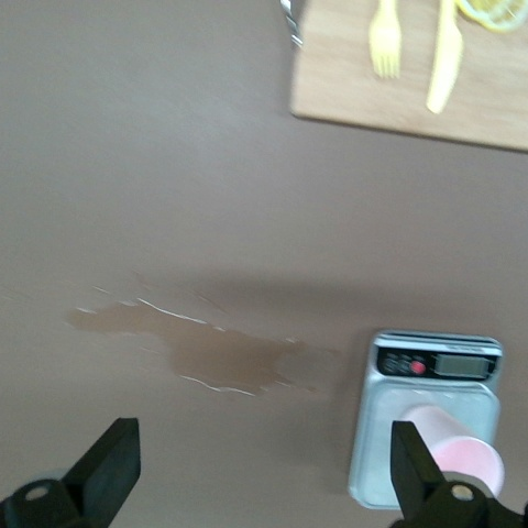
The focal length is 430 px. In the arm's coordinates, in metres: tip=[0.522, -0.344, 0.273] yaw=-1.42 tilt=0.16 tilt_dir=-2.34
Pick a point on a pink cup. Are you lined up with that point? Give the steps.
Pink cup: at (458, 451)
Spot straight below the gripper: (256, 272)
Offset right in the image ≈ 0.163 m
Offset up in the image ≈ -0.136 m
Image right, in the arm's axes = (cos(yaw), sin(yaw)) = (cos(-1.42), sin(-1.42)) = (0.150, -0.989)
Image up, in the arm's axes = (-sin(yaw), cos(yaw)) = (0.989, 0.150)
Move = offset right * image right + offset up * image up = 0.163 * (0.150, -0.989) + (-0.136) * (0.989, 0.150) = (-0.110, -0.182) m
Target = tip + move = (0.522, -0.344) + (-0.110, -0.182) = (0.412, -0.526) m
Distance to move = sqrt((-0.110)^2 + (-0.182)^2) = 0.213 m
Lined up (within 0.02 m)? 0.213 >= 0.02, so no
